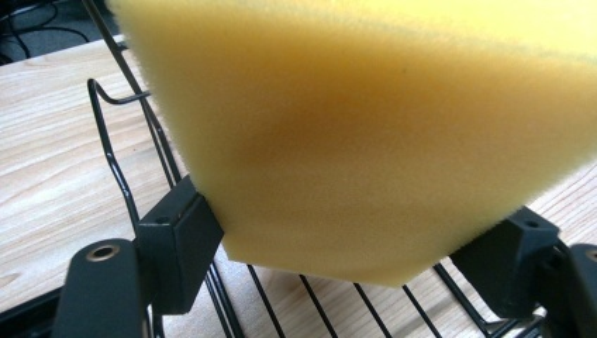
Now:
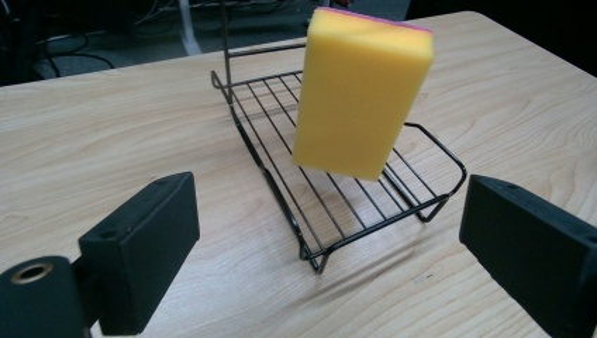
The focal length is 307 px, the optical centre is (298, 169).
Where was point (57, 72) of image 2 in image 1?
[26, 52]
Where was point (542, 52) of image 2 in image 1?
out of view
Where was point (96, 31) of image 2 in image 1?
out of view
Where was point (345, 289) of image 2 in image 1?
out of view
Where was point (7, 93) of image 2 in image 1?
out of view
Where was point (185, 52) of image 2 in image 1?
hidden
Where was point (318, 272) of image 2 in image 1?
out of view
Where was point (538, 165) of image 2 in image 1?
out of view
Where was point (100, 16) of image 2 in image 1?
out of view
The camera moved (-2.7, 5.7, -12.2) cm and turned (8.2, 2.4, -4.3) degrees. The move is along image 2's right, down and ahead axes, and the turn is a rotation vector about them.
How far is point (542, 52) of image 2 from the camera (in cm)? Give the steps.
Same point in image 1: out of view, so can't triangulate
Estimated depth ≈ 49.9 cm
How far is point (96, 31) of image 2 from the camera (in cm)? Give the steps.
Same point in image 1: out of view, so can't triangulate
Estimated depth ≈ 155.4 cm
